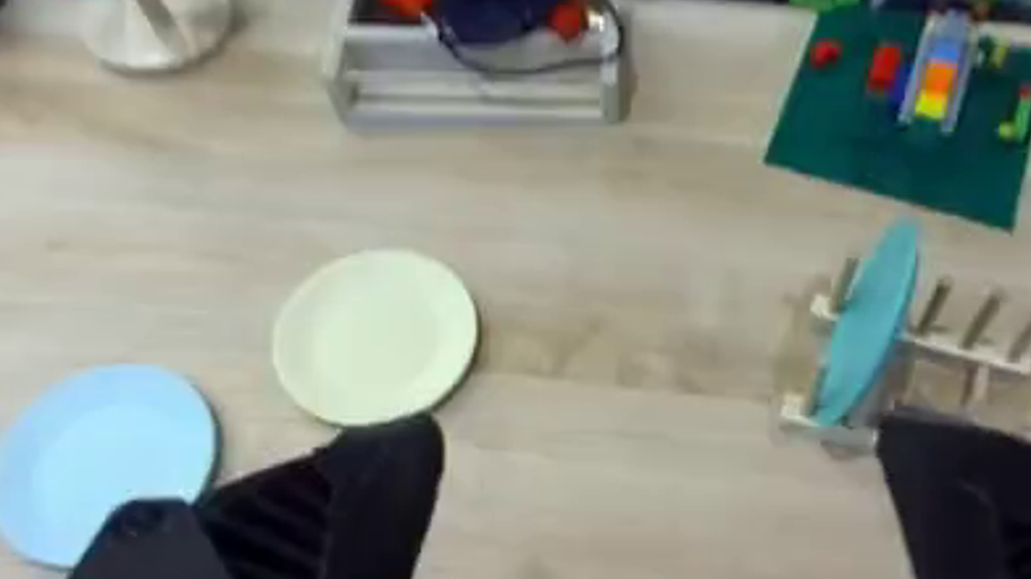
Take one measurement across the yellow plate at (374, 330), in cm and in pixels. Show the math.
Physical size ≈ 11.5 cm
Edge pixels: (273, 362), (475, 311)
Size in pixels = √((475 − 273)² + (362 − 311)²) = 208 px
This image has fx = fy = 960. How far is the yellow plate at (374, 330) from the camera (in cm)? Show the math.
Depth = focal length × physical size ÷ size in pixels = 960 × 11.5 ÷ 208 = 53.1 cm
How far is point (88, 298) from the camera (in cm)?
56.5
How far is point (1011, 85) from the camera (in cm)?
64.4
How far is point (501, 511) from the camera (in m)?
0.507
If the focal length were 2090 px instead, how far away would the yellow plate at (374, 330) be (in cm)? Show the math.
Depth = focal length × physical size ÷ size in pixels = 2090 × 11.5 ÷ 208 = 115.6 cm
